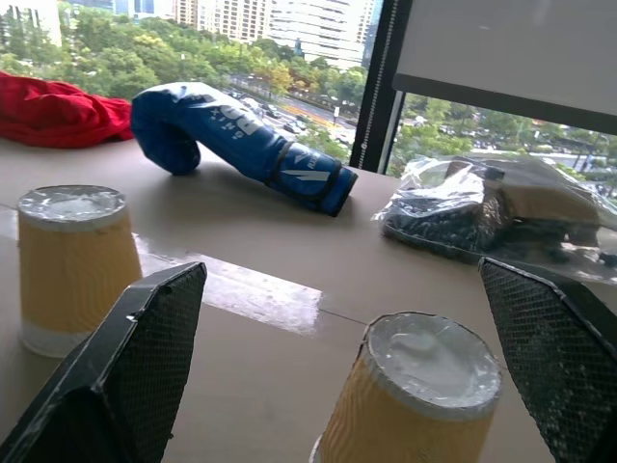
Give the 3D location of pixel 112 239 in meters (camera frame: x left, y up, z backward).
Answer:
(0.099, -0.005, -0.196)

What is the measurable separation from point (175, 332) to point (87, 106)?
52.7 centimetres

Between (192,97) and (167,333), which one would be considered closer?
(167,333)

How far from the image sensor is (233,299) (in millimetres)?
262

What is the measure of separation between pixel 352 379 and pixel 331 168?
30.6 cm

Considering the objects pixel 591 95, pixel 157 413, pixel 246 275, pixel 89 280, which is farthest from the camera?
pixel 591 95

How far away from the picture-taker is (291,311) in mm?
259

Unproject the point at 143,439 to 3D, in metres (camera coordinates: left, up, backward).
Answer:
(0.028, -0.036, -0.065)

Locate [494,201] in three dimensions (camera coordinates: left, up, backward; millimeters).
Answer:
(-189, 29, -378)

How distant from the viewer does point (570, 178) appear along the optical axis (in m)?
0.421

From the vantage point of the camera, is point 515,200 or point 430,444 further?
point 515,200

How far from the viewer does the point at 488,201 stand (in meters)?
0.379

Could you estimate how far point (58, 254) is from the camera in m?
0.185

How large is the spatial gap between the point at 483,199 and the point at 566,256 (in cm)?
9.5

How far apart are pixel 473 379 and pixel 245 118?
0.368 metres

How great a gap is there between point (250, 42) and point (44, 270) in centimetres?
112.0

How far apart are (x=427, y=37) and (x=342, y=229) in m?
0.491

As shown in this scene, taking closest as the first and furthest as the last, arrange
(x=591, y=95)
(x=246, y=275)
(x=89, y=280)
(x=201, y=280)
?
(x=201, y=280)
(x=89, y=280)
(x=246, y=275)
(x=591, y=95)

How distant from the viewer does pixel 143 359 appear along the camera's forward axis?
0.219 ft

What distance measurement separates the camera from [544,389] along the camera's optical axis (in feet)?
0.240

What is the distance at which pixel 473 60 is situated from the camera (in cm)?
67.4

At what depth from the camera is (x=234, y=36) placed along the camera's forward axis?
1.160 m

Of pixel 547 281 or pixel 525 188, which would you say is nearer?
pixel 547 281
